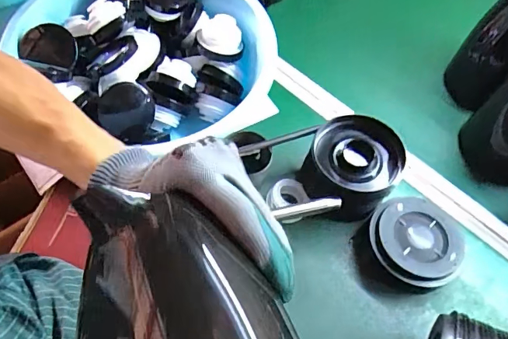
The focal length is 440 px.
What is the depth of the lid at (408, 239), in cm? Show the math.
Edges: (353, 244), (465, 244)
True size ≈ 14.8 cm
Size in the image = 465 - 353 = 112 px
Distance = focal length · true size / size in the image = 440 · 14.8 / 112 = 58.1 cm
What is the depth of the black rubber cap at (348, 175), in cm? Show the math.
Edges: (311, 198), (386, 124)
True size ≈ 14.8 cm
Size in the image = √((386 - 311)² + (198 - 124)²) = 105 px
Distance = focal length · true size / size in the image = 440 · 14.8 / 105 = 62.0 cm
